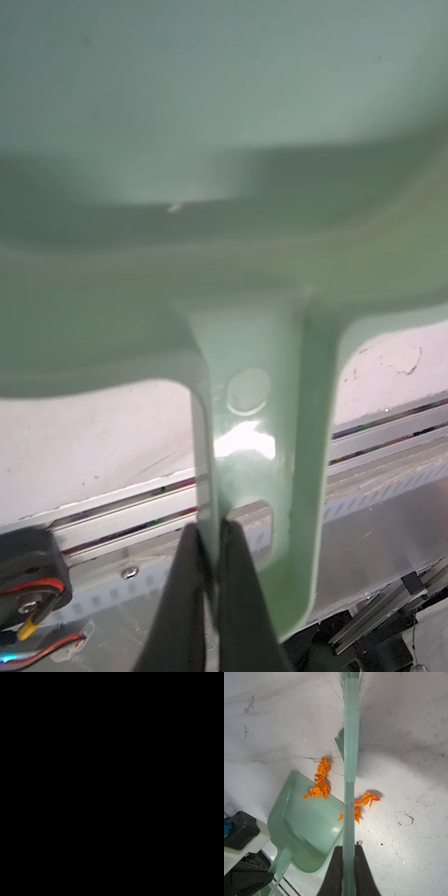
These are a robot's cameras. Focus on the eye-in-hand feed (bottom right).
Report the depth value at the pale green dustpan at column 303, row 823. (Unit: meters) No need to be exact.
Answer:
Close to 0.26 meters.
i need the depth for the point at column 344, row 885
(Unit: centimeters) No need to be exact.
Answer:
About 7 centimeters.
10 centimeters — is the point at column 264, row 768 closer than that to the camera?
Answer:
no
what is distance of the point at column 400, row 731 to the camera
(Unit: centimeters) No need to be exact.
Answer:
It's about 16 centimeters away.
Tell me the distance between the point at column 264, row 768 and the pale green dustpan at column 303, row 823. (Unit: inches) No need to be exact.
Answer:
Straight line: 6 inches.
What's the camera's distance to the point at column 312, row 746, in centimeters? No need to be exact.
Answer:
I'd estimate 23 centimeters.
